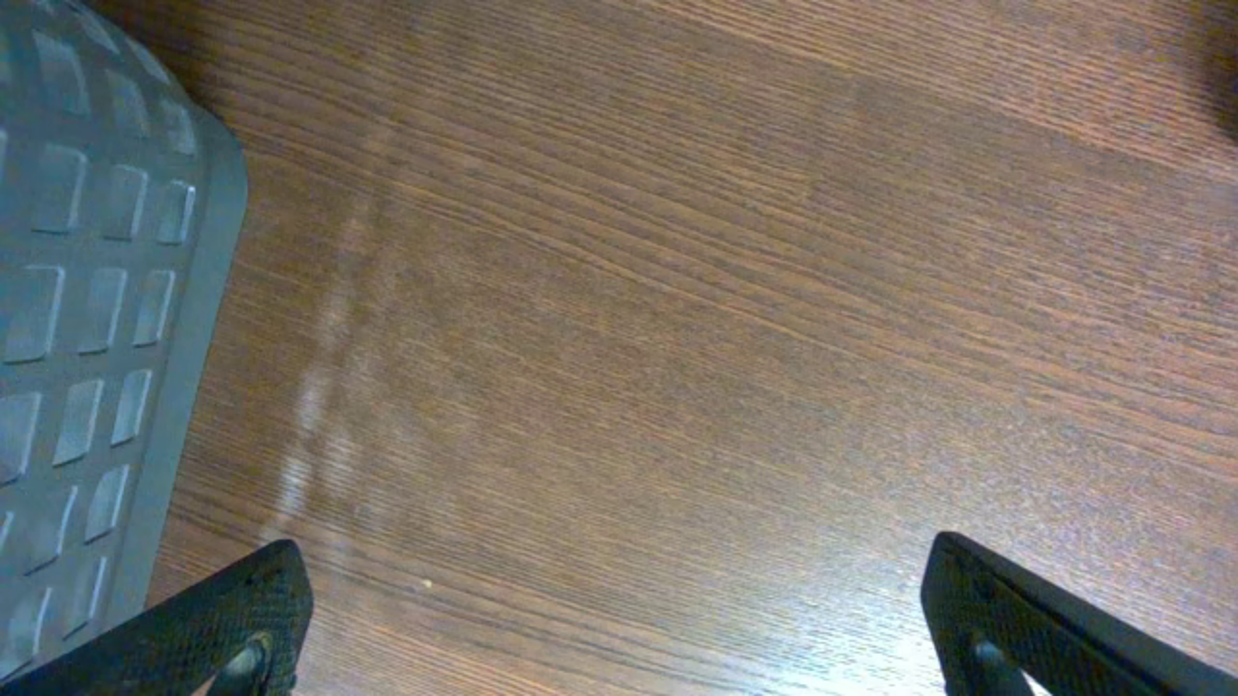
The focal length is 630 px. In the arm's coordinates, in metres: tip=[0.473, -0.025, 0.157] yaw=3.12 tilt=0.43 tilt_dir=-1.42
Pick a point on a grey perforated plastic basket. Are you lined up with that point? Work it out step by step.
Grey perforated plastic basket: pixel (122, 165)
Going straight down, the gripper lands at: (647, 417)
Gap right in the picture ≈ -0.152 m
Gap up in the picture ≈ 0.084 m
Picture right, in the arm's axes = (cos(yaw), sin(yaw)) = (cos(3.12), sin(3.12)) = (-1.000, 0.022)
Picture up, in the arm's axes = (-sin(yaw), cos(yaw)) = (-0.022, -1.000)
Move = gap right × picture right + gap up × picture up = -0.152 × (-1.000, 0.022) + 0.084 × (-0.022, -1.000) = (0.150, -0.087) m
New position = tip + move = (0.473, -0.025) + (0.150, -0.087) = (0.623, -0.112) m
Length of the move = √(0.150² + (-0.087)²) = 0.173 m
Lined up (within 0.02 m)? 0.173 ≥ 0.02, so no
